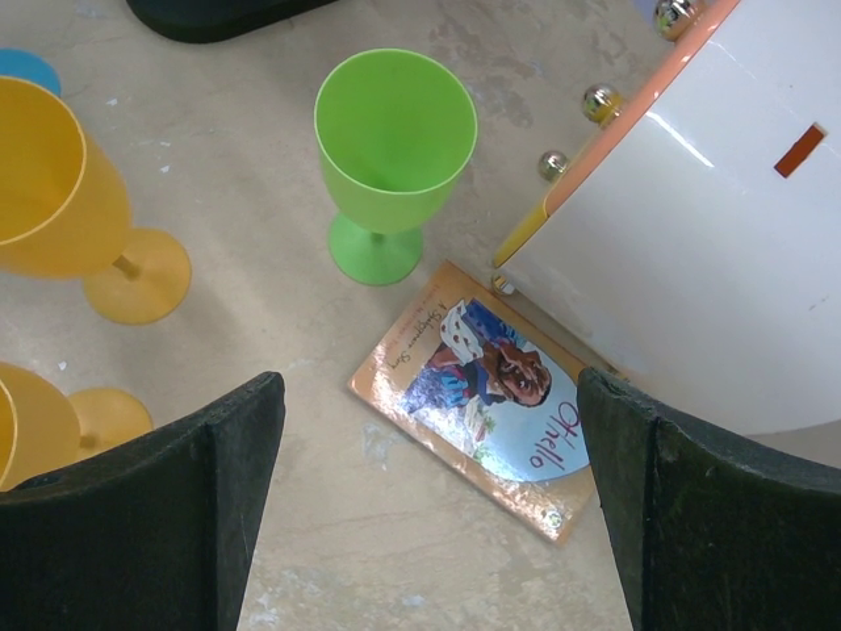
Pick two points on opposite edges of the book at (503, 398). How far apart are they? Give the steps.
Physical size: about 12.8 cm
Opposite edges: (452, 466), (549, 339)
Apparent size = sqrt((549 - 452)^2 + (466 - 339)^2) = 160 px
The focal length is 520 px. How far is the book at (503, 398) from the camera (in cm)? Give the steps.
Depth = focal length * physical size / apparent size = 520 * 12.8 / 160 = 41.6 cm
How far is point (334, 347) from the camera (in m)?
0.395
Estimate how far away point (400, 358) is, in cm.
39.2
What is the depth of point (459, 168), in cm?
25.8
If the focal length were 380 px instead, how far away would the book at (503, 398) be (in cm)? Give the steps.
Depth = focal length * physical size / apparent size = 380 * 12.8 / 160 = 30.4 cm
